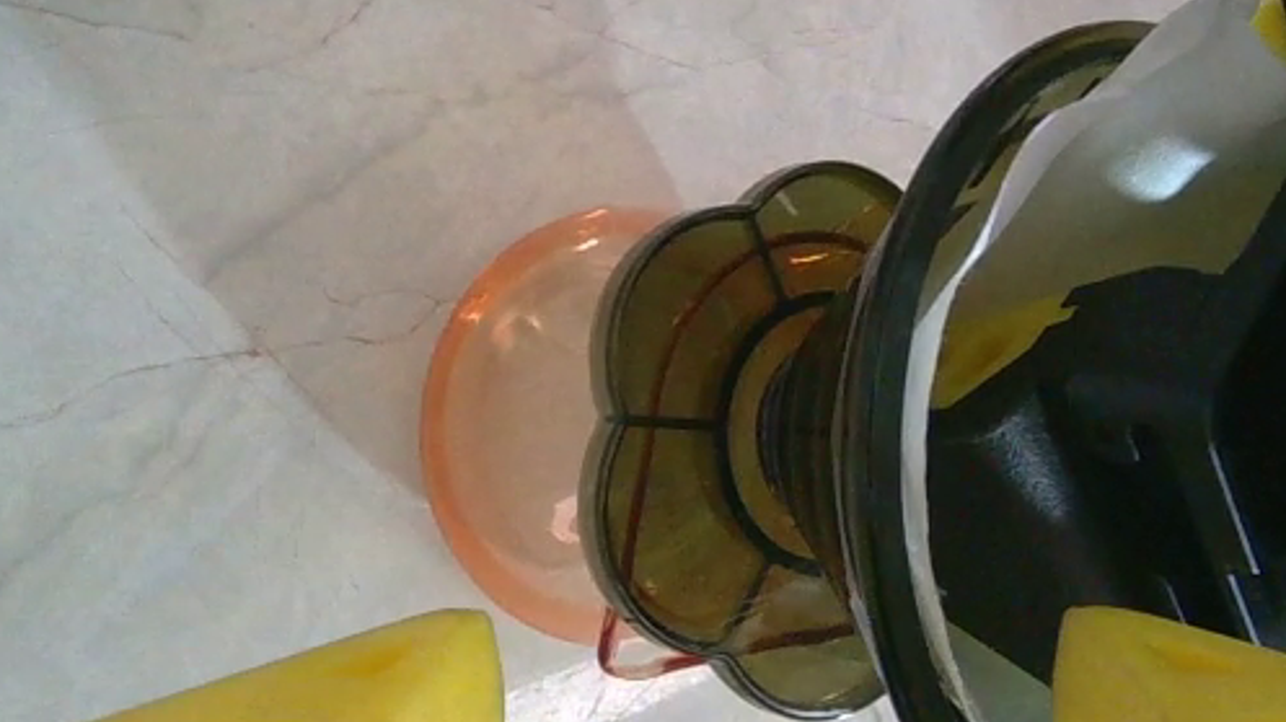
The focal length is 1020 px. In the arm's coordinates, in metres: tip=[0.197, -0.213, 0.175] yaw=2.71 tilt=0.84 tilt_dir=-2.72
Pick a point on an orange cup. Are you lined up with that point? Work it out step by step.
Orange cup: pixel (500, 430)
Going straight down, the gripper lands at: (340, 529)
Gap right in the picture ~ 0.034 m
Gap up in the picture ~ 0.021 m
Picture right, in the arm's axes = (cos(yaw), sin(yaw)) = (cos(2.71), sin(2.71)) = (-0.908, 0.418)
Picture up, in the arm's axes = (-sin(yaw), cos(yaw)) = (-0.418, -0.908)
Move = gap right * picture right + gap up * picture up = 0.034 * (-0.908, 0.418) + 0.021 * (-0.418, -0.908) = (-0.040, -0.005) m
Target = tip + move = (0.197, -0.213) + (-0.040, -0.005) = (0.157, -0.218) m
Distance to move = sqrt((-0.040)**2 + (-0.005)**2) = 0.040 m
Lined up (within 0.02 m)? 0.040 >= 0.02, so no
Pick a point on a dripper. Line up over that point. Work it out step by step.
Dripper: pixel (733, 404)
Going straight down, the gripper lands at: (340, 529)
Gap right in the picture ~ 0.039 m
Gap up in the picture ~ 0.026 m
Picture right, in the arm's axes = (cos(yaw), sin(yaw)) = (cos(2.71), sin(2.71)) = (-0.908, 0.418)
Picture up, in the arm's axes = (-sin(yaw), cos(yaw)) = (-0.418, -0.908)
Move = gap right * picture right + gap up * picture up = 0.039 * (-0.908, 0.418) + 0.026 * (-0.418, -0.908) = (-0.046, -0.007) m
Target = tip + move = (0.197, -0.213) + (-0.046, -0.007) = (0.151, -0.220) m
Distance to move = sqrt((-0.046)**2 + (-0.007)**2) = 0.047 m
Lined up before moving (within 0.02 m)? 0.047 >= 0.02, so no
